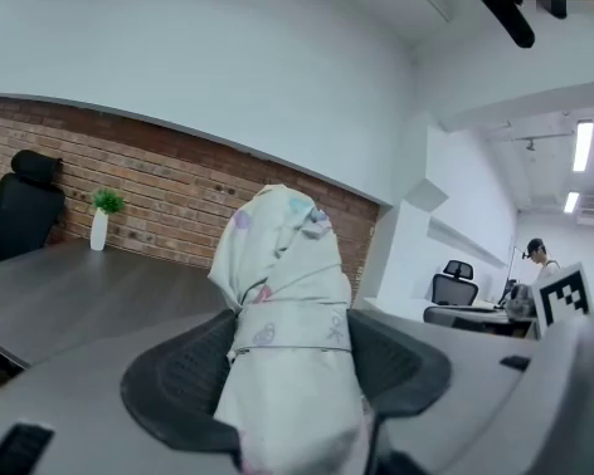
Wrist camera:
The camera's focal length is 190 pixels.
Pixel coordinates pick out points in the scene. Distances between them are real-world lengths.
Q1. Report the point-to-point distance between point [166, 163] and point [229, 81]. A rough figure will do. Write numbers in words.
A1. twenty-one inches

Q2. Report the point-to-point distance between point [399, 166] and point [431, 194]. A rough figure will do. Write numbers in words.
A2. twelve inches

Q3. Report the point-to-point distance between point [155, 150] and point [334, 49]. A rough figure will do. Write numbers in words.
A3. fifty-one inches

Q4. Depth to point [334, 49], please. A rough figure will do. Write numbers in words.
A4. thirty-six inches

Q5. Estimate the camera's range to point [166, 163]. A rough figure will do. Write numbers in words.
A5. thirty-two inches

